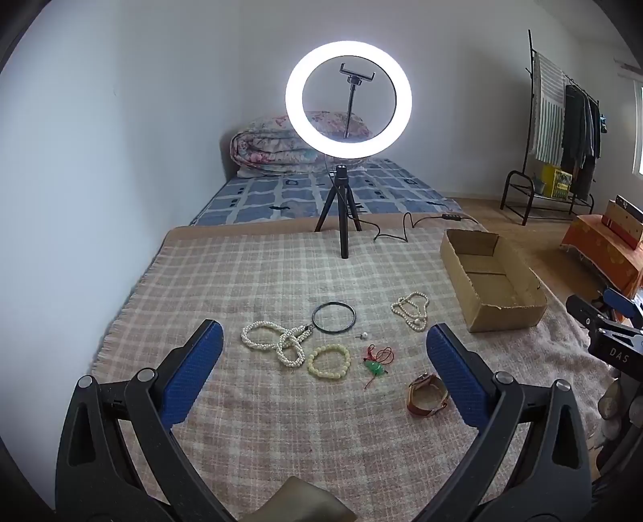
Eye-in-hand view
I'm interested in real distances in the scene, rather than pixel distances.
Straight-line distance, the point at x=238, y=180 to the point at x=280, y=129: 34 centimetres.
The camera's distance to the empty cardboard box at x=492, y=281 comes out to 44 centimetres.
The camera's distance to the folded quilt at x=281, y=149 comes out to 116 centimetres.
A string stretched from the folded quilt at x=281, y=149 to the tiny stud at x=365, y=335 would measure 107 centimetres.
